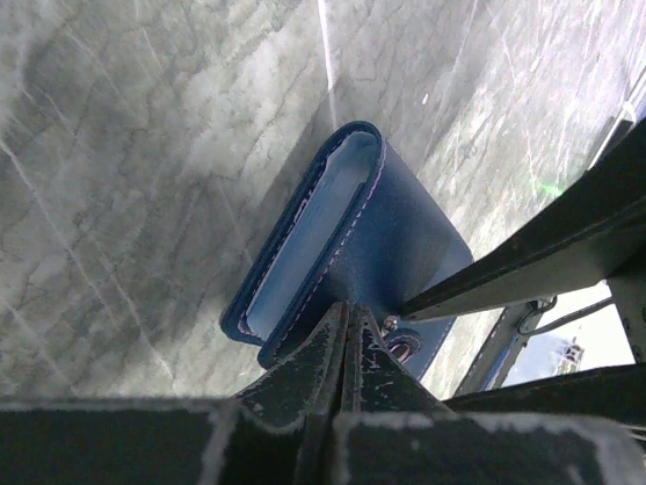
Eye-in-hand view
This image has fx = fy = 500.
> Along the viewing direction, how far away is the point at x=644, y=315?
15.6 cm
> Distance of the point at x=565, y=70 from the lens?
28.3 cm
> What's the camera's distance to the point at x=571, y=241?
13.4 cm
